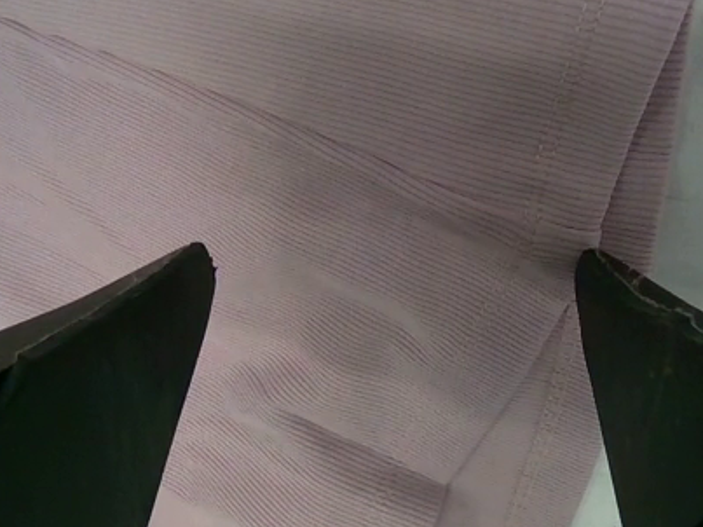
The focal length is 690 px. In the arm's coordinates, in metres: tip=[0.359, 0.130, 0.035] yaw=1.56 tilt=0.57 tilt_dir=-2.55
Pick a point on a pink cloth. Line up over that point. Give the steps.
Pink cloth: at (395, 135)
Going straight down, the gripper lands at: (424, 225)
Gap right in the picture ≈ -0.008 m
Gap up in the picture ≈ 0.023 m
Picture right, in the arm's axes = (cos(yaw), sin(yaw)) = (cos(1.56), sin(1.56)) = (0.011, 1.000)
Picture up, in the arm's axes = (-sin(yaw), cos(yaw)) = (-1.000, 0.011)
Move = gap right × picture right + gap up × picture up = -0.008 × (0.011, 1.000) + 0.023 × (-1.000, 0.011) = (-0.023, -0.008) m
New position = tip + move = (0.359, 0.130) + (-0.023, -0.008) = (0.336, 0.122) m
Distance to move = √((-0.023)² + (-0.008)²) = 0.024 m
Lined up to begin with (within 0.02 m)? 0.024 ≥ 0.02, so no
